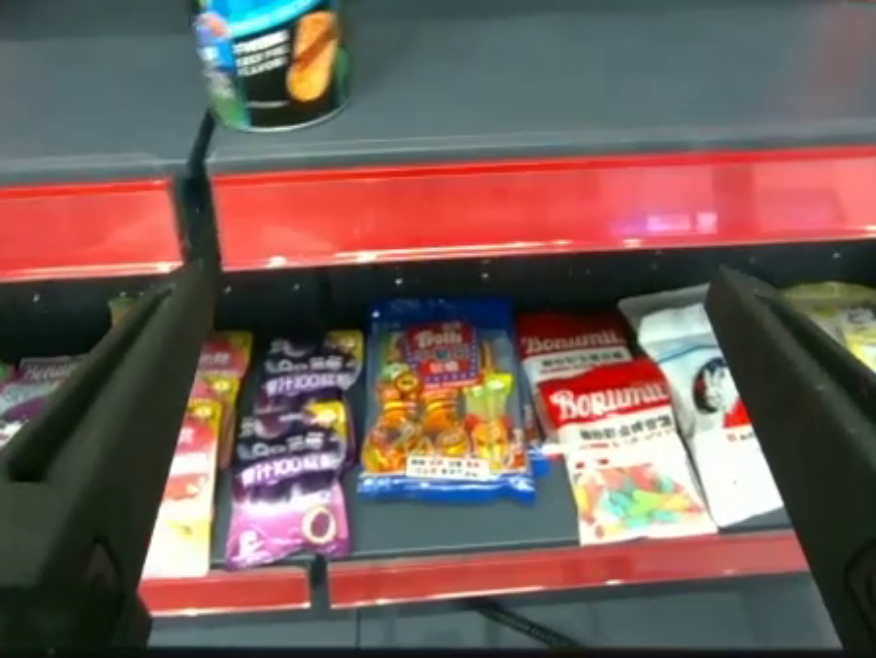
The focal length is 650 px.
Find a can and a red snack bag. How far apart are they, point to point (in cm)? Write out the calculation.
Can: pixel (270, 20), depth: about 25.5 cm
Red snack bag: pixel (570, 342), depth: about 71.9 cm
Difference in the image plane: about 27.5 cm
Depth difference = 71.9 - 25.5 = 46.4 cm
Straight-line distance = sqrt(difference in the image plane^2 + depth difference^2) = sqrt(27.5^2 + 46.4^2) = 53.9 cm
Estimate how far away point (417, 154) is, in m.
0.27
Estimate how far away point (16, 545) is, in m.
0.07
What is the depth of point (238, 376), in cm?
68.3
